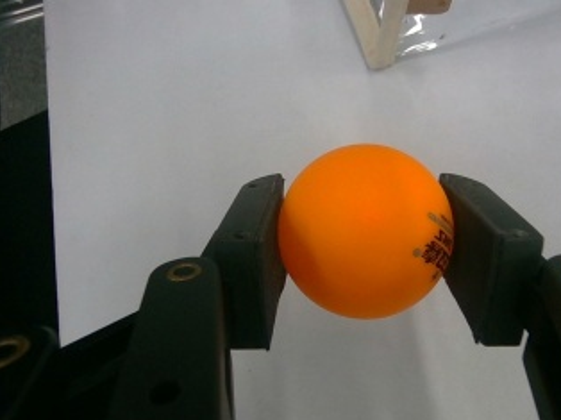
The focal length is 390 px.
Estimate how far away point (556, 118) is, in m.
0.161
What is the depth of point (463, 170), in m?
0.162
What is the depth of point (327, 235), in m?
0.087
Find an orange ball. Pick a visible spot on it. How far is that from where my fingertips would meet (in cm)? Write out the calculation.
Where the fingertips would meet: at (364, 236), depth ~ 11.2 cm
Orange ball: at (367, 215), depth ~ 8.6 cm
Forward = object depth - fingertip depth = 8.6 - 11.2 = -2.6 cm
Right of the fingertips ~ -0.1 cm
Down from the fingertips ~ -0.6 cm
Total distance = sqrt(forward**2 + right**2 + down**2) = sqrt((-2.6)**2 + (-0.1)**2 + (-0.6)**2) = 2.7 cm
